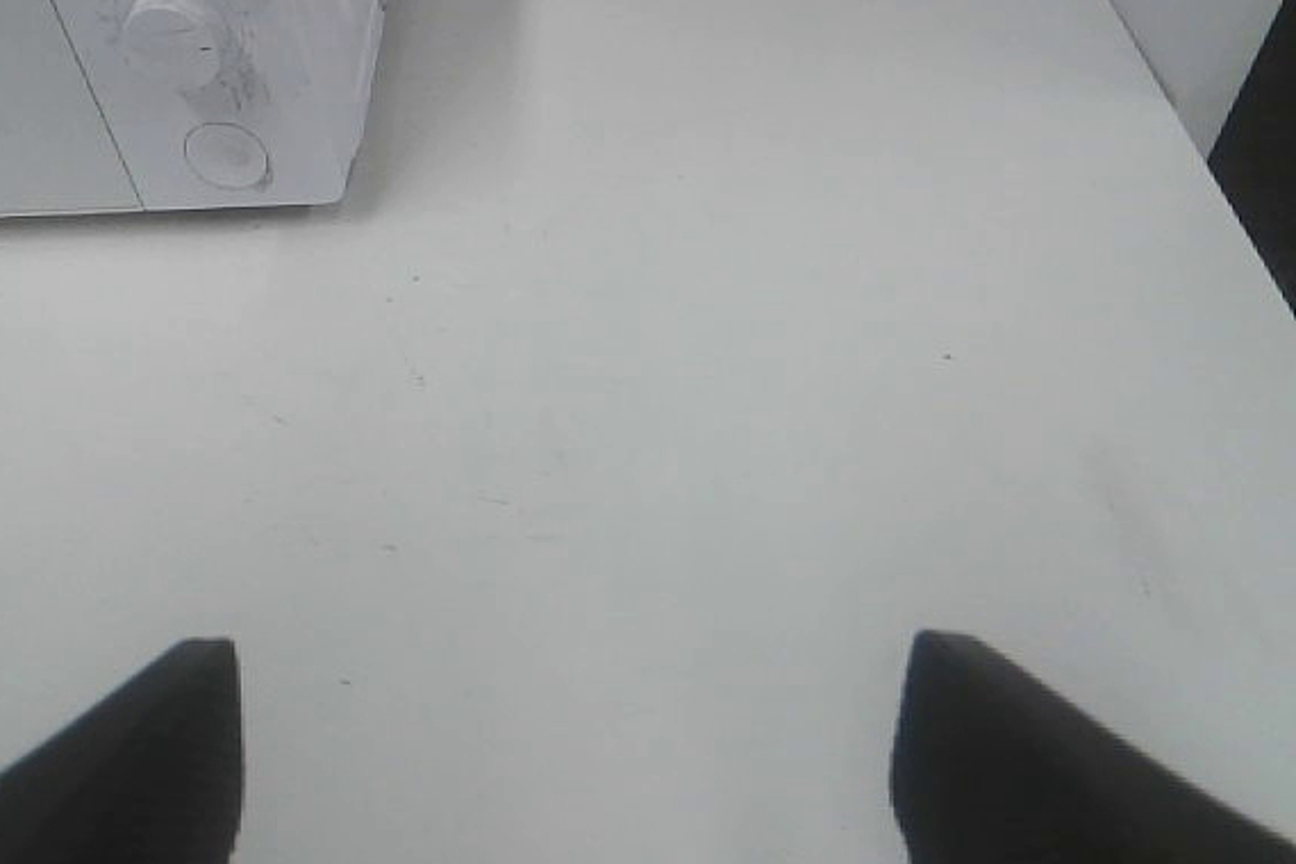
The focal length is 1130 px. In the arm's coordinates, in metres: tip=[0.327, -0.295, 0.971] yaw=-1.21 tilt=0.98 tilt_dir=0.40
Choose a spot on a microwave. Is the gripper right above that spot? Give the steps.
Microwave: pixel (117, 57)
Going straight down, the gripper lands: below the image
Error right in the image ≈ -0.186 m
Error up in the image ≈ 0.344 m
Image right, in the arm's axes = (cos(yaw), sin(yaw)) = (cos(-1.21), sin(-1.21)) = (0.353, -0.936)
Image up, in the arm's axes = (-sin(yaw), cos(yaw)) = (0.936, 0.353)
Move = error right · image right + error up · image up = -0.186 · (0.353, -0.936) + 0.344 · (0.936, 0.353) = (0.256, 0.296) m
New position = tip + move = (0.327, -0.295) + (0.256, 0.296) = (0.583, 0.001) m
Length of the move = √(0.256² + 0.296²) = 0.391 m
Lined up (within 0.02 m)? 0.391 ≥ 0.02, so no
